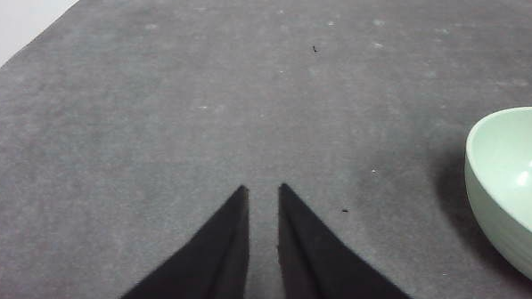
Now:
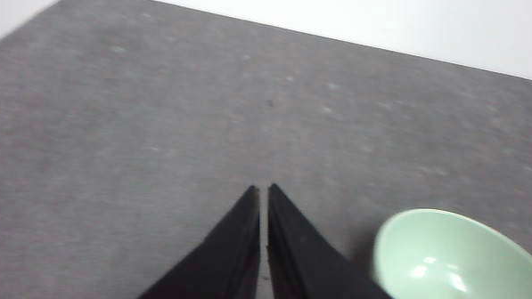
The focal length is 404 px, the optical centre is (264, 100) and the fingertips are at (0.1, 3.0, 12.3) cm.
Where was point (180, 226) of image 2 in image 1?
[241, 173]
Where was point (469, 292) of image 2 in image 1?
out of view
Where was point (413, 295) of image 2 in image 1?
[518, 205]
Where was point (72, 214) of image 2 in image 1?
[133, 177]
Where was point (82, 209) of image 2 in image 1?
[141, 170]
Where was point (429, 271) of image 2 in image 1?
out of view
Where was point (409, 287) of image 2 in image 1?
[512, 198]
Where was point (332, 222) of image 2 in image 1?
[408, 149]
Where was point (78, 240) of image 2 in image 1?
[142, 199]
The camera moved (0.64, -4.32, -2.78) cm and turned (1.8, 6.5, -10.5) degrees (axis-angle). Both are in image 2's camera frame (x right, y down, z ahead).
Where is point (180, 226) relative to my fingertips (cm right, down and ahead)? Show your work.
Same point in image 1: (241, 173)
Lens distortion: small
Corrected for the turn = (241, 173) rotated by (-1.8, -6.5, 10.5) degrees = (180, 178)
Parallax in y = 178 − 226 = -48 px
Pixels from centre = 178 − 100 = 78 px
Depth = (focal length × move down − pixels from centre × move ahead) ÷ parallax = (404 × (-4.32) − 78 × (-2.78)) ÷ (-48) = (-1745.28 − (-216.84)) ÷ (-48) = -1528.44 ÷ (-48) = 31.8 cm
Right of the camera = (x − centre x) × depth ÷ focal length = (180 − 264) × 31.8 ÷ 404 = -6.6 cm
Down from the camera = (y − centre y) × depth ÷ focal length = (226 − 100) × 31.8 ÷ 404 = 9.9 cm
Offset = (right, down, depth) − fingertips = (-6.6, 9.9, 31.8) − (0.1, 3.0, 12.3) = (-6.7, 6.9, 19.5) cm
Would closing now pinch that exact spot? no
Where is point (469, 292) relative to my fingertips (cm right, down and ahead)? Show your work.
Same point in image 1: out of view, so can't triangulate
Depth by eye ≈ 31.0 cm
Right of the camera = (x − centre x) × depth ÷ focal length = (469 − 264) × 31.0 ÷ 404 = 15.7 cm
Down from the camera = (y − centre y) × depth ÷ focal length = (292 − 100) × 31.0 ÷ 404 = 14.7 cm
Offset = (right, down, depth) − fingertips = (15.7, 14.7, 31.0) − (0.1, 3.0, 12.3) = (15.6, 11.7, 18.7) cm
Would closing now pinch that exact spot? no
